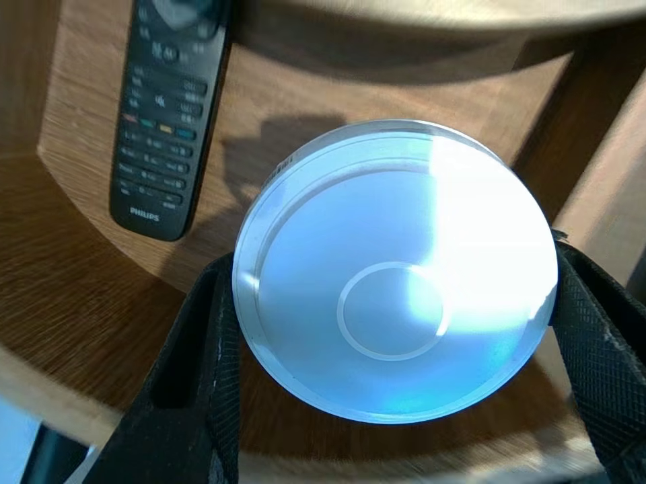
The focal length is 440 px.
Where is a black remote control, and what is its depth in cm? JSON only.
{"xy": [177, 41], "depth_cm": 21.3}
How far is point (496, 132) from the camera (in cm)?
22.4
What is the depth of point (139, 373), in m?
0.198
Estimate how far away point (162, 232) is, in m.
0.245
